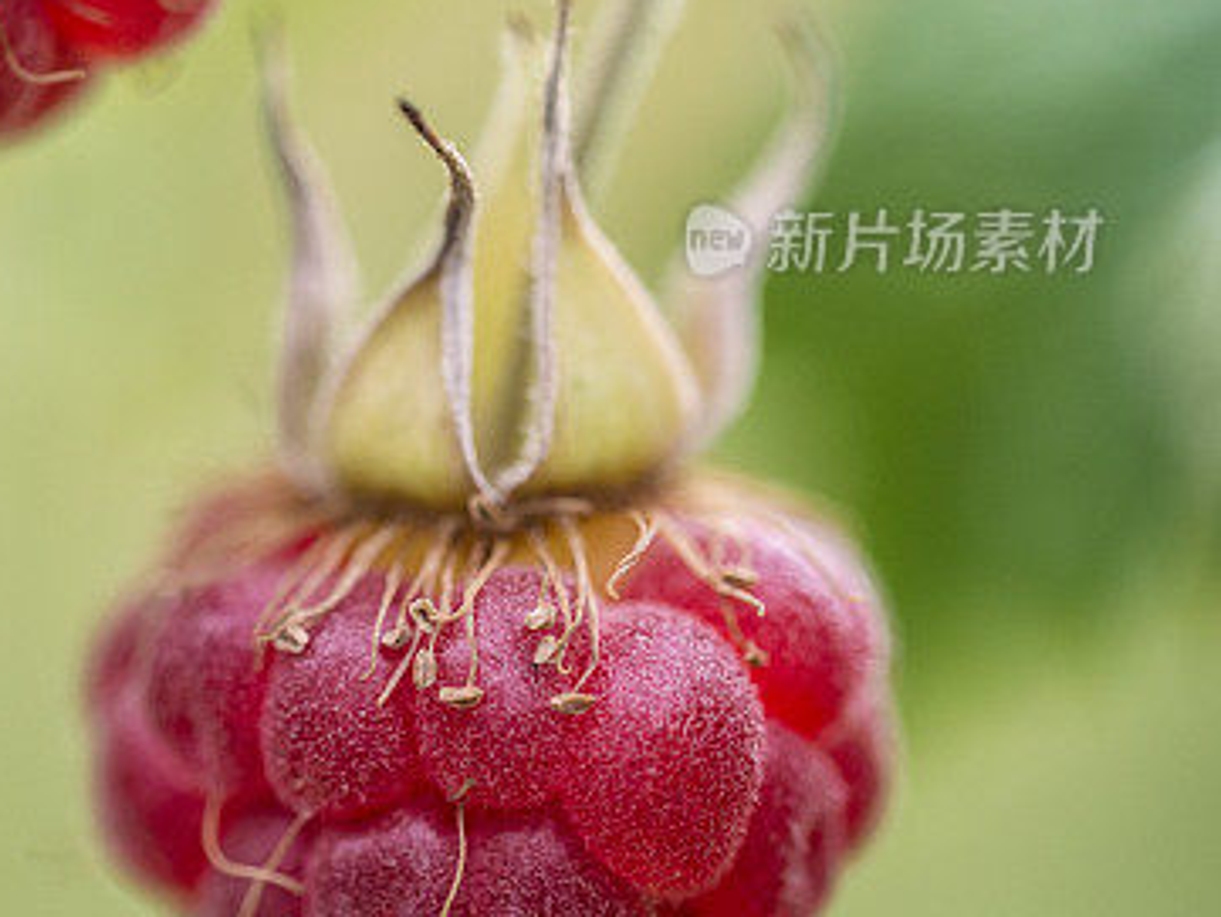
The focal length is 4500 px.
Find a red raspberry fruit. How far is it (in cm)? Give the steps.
Pixel: (488, 776)
Edge pixels: (109, 837), (887, 715)
Size in the image = √((887 − 109)² + (837 − 715)²) = 788 px
True size ≈ 1.9 cm
Depth = focal length × true size ÷ size in the image = 4500 × 1.9 ÷ 788 = 10.9 cm
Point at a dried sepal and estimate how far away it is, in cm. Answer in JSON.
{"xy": [573, 316], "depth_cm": 11.2}
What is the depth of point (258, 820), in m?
0.110
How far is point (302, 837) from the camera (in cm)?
10.9
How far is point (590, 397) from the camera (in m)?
0.112
